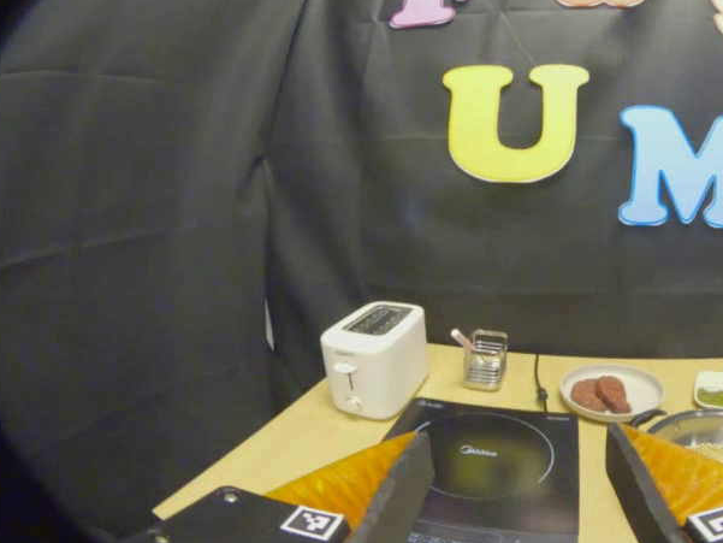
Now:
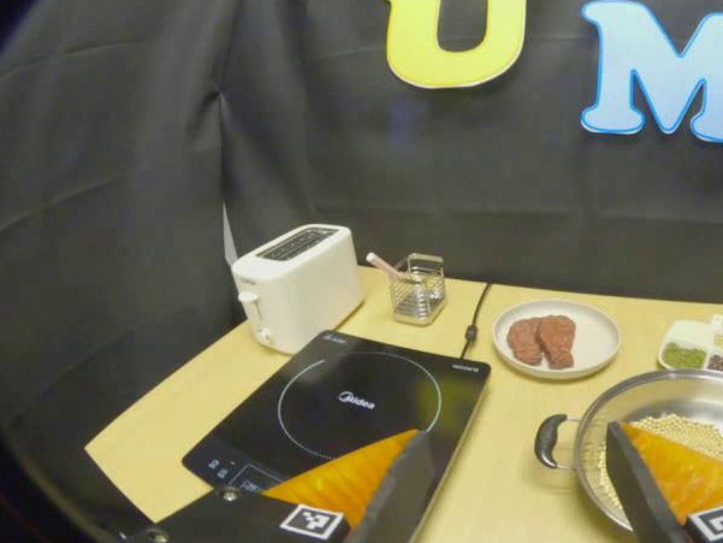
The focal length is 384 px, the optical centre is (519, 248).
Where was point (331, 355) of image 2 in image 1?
[435, 417]
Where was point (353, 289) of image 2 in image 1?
[422, 363]
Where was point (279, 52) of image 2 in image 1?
[332, 126]
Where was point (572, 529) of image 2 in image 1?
hidden
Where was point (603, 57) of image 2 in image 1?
[636, 159]
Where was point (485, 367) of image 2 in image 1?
[572, 417]
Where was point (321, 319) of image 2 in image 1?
[405, 389]
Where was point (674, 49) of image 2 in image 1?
[692, 151]
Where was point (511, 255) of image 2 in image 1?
[553, 329]
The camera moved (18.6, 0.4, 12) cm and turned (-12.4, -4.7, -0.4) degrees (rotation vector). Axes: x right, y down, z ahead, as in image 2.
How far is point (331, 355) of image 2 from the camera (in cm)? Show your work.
Same point in image 1: (435, 417)
Lens distortion: too large to triangulate
Depth by eye: about 49.6 cm
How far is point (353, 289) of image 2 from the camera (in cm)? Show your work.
Same point in image 1: (422, 363)
Lens distortion: too large to triangulate
Depth by eye: about 69.2 cm
